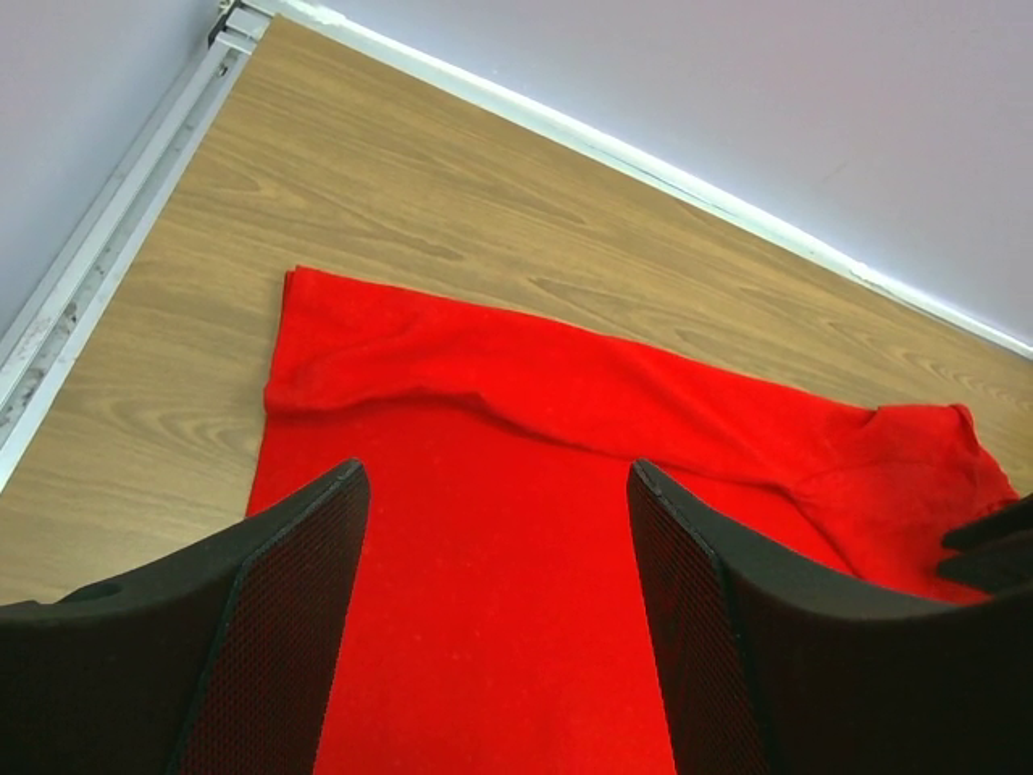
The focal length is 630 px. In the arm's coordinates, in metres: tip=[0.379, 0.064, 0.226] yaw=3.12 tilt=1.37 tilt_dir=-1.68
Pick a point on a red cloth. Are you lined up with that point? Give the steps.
Red cloth: pixel (496, 654)
Going straight down, the gripper lands at: (353, 604)
Offset right in the picture: about 0.077 m
Offset up in the picture: about -0.021 m
Picture right, in the arm's axes = (cos(yaw), sin(yaw)) = (cos(3.12), sin(3.12)) = (-1.000, 0.022)
Picture up, in the arm's axes = (-sin(yaw), cos(yaw)) = (-0.022, -1.000)
Move = offset right * picture right + offset up * picture up = 0.077 * (-1.000, 0.022) + (-0.021) * (-0.022, -1.000) = (-0.077, 0.023) m
Target = tip + move = (0.379, 0.064) + (-0.077, 0.023) = (0.302, 0.087) m
Length of the move = sqrt((-0.077)^2 + 0.023^2) = 0.080 m
Lined up (within 0.02 m)? 0.080 >= 0.02, so no
